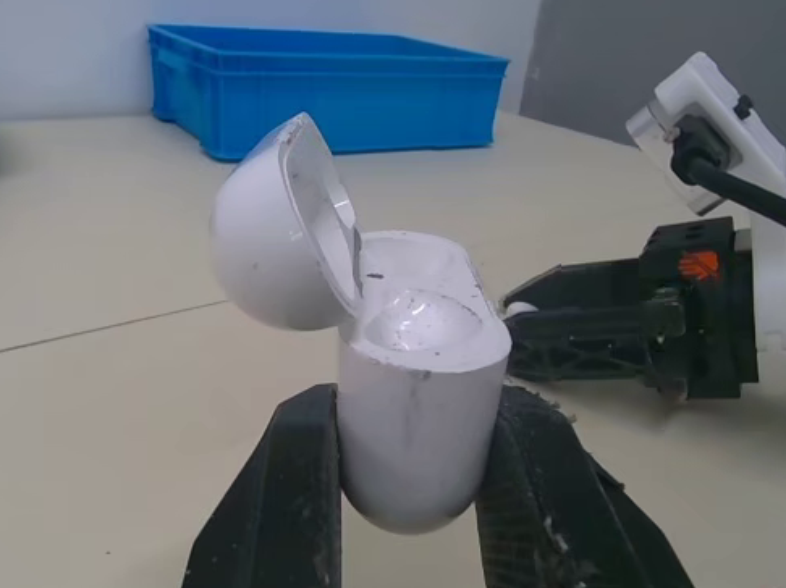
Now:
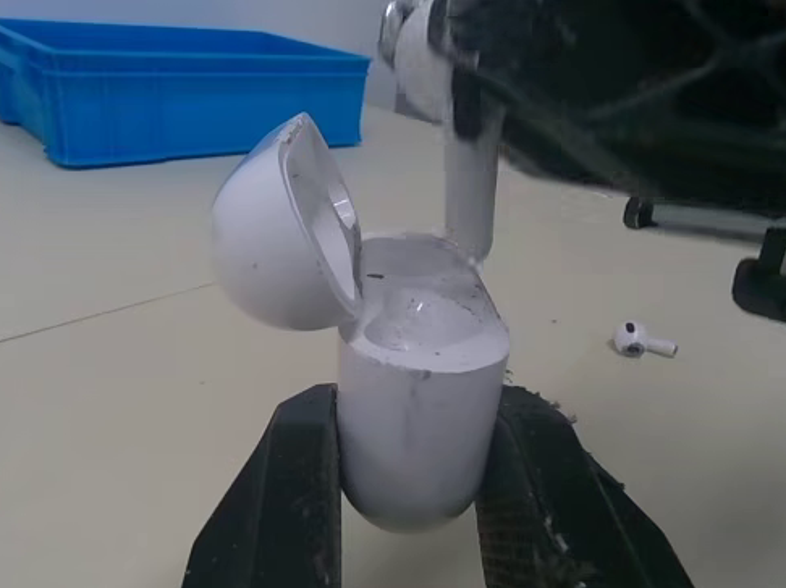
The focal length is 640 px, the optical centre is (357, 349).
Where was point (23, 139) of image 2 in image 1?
[179, 135]
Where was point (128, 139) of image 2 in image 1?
hidden
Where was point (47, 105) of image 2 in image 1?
[208, 103]
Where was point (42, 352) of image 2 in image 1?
[221, 324]
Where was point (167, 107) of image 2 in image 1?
[314, 105]
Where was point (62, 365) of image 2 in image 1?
[239, 337]
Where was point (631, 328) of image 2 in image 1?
out of view
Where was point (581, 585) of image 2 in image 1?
on the gripper
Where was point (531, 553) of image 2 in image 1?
on the gripper
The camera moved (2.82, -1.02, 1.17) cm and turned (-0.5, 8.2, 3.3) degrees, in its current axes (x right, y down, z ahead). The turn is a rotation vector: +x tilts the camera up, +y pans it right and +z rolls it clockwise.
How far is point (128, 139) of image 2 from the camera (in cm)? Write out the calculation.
Same point in image 1: hidden, so can't triangulate
Depth ≈ 48.6 cm
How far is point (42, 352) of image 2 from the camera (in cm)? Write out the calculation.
Same point in image 1: (221, 324)
Lens distortion: small
Corrected for the turn = (221, 324) rotated by (0.5, -8.2, -3.3) degrees = (120, 328)
Shift in x = 120 − 42 = 78 px
Pixels from centre = 120 − 357 = -237 px
Depth = (focal length × move right − pixels from centre × move ahead) / shift = (640 × 2.82 − (-237) × 1.17) / 78 = (1804.8 − (-277.29)) / 78 = 2082.09 / 78 = 26.7 cm
